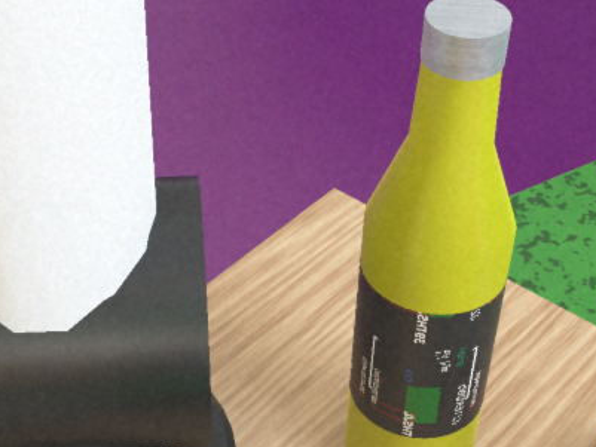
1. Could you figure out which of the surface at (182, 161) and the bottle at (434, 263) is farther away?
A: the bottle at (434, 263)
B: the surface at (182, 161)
B: the surface at (182, 161)
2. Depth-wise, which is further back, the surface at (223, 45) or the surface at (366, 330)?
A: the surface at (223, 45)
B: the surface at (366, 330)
A: the surface at (223, 45)
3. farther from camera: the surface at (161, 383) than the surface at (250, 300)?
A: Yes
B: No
B: No
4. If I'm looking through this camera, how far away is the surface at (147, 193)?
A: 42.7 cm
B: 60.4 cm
A: 42.7 cm
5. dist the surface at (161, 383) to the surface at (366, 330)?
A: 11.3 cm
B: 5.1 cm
A: 11.3 cm
